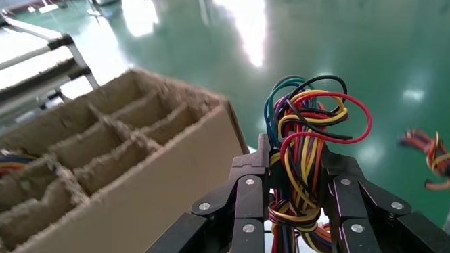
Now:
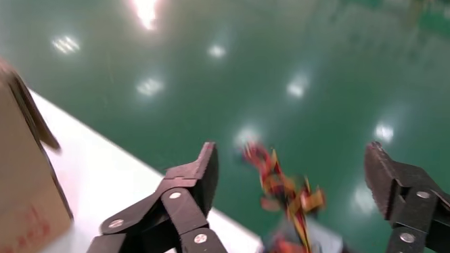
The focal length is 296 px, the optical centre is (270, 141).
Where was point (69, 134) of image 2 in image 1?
hidden
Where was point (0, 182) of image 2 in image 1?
[222, 181]
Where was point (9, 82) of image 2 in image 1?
[228, 107]
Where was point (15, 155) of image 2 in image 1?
[230, 161]
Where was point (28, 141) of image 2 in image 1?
[237, 150]
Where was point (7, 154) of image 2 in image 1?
[226, 160]
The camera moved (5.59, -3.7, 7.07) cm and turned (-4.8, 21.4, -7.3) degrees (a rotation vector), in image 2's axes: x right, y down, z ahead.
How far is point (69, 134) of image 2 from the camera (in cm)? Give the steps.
Same point in image 1: hidden, so can't triangulate
Estimated depth: about 55.7 cm
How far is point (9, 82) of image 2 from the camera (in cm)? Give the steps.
Same point in image 1: (228, 107)
Lens distortion: small
With the camera's turn undone = (228, 107) rotated by (4.8, -21.4, 7.3) degrees = (109, 61)
Shift in x = 109 - 9 = 100 px
Pixels from centre = 109 - 270 = -161 px
Depth = (focal length * move right - pixels from centre * move ahead) / shift = (296 * 5.59 - (-161) * 7.07) / 100 = (1654.64 - (-1138.27)) / 100 = 2792.91 / 100 = 27.9 cm
